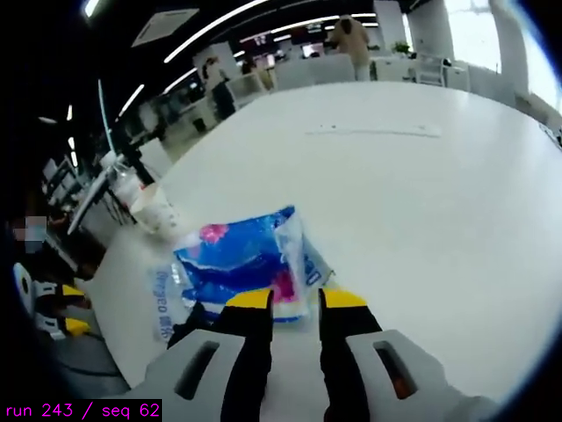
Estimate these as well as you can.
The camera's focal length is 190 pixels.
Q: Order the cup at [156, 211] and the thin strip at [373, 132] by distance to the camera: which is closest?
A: The cup
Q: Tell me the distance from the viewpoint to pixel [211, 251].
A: Around 16.9 cm
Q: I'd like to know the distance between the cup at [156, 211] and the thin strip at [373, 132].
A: Around 39.7 cm
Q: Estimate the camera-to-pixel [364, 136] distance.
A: Around 31.1 cm
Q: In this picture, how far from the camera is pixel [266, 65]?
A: Around 275.2 cm
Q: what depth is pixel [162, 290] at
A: Around 16.9 cm
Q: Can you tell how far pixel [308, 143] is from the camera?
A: Around 34.3 cm
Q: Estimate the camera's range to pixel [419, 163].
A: Around 22.3 cm
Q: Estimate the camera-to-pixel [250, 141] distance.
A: Around 43.6 cm
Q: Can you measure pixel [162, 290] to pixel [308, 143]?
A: Around 33.9 cm
